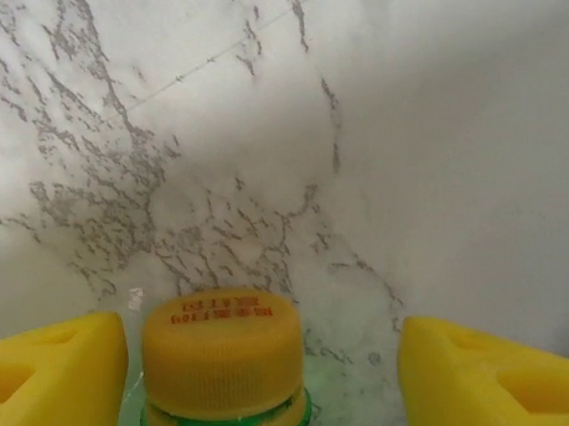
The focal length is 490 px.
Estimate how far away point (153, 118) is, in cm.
8.9
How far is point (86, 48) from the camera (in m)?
0.08
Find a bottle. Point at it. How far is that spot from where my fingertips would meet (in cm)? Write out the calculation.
Where the fingertips would meet: at (262, 338), depth ≈ 9.5 cm
Bottle: at (227, 411), depth ≈ 7.9 cm
Forward = object depth - fingertip depth = 7.9 - 9.5 = -1.6 cm
Right of the fingertips ≈ -0.6 cm
Down from the fingertips ≈ 0.7 cm
Straight-line distance = √(forward² + right² + down²) = √((-1.6)² + (-0.6)² + 0.7²) = 1.8 cm
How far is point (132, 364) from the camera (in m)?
0.11
